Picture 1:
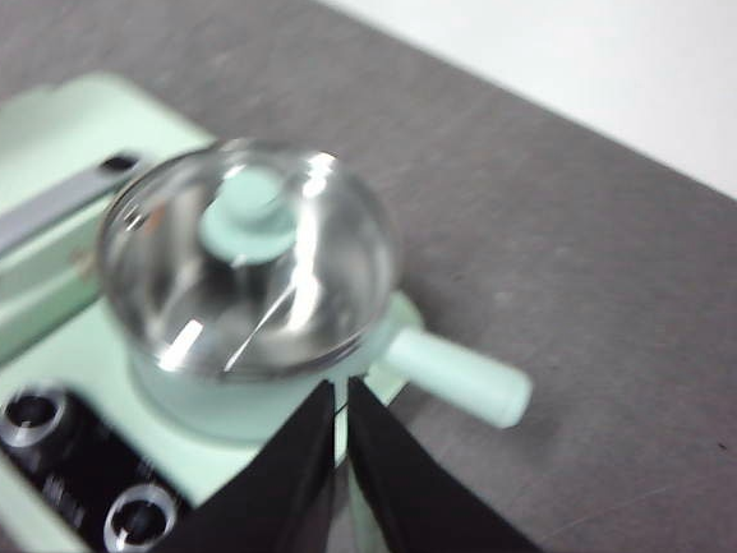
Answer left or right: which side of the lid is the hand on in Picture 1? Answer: Right
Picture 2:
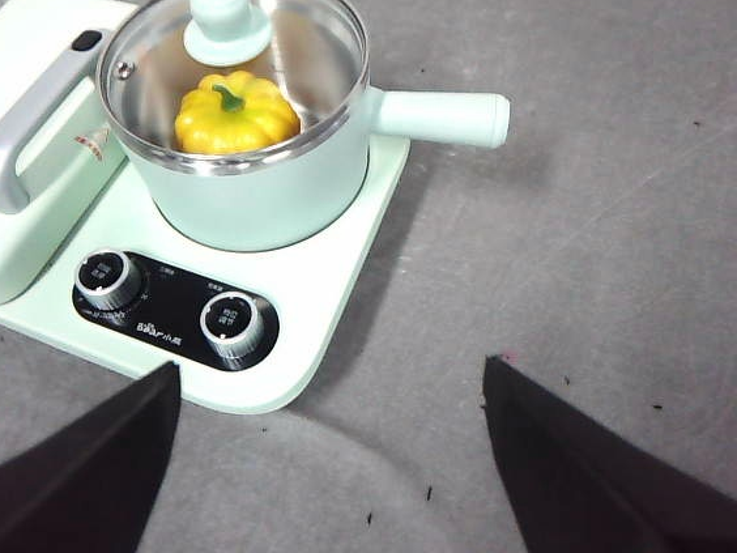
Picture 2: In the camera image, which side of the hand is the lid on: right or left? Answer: Left
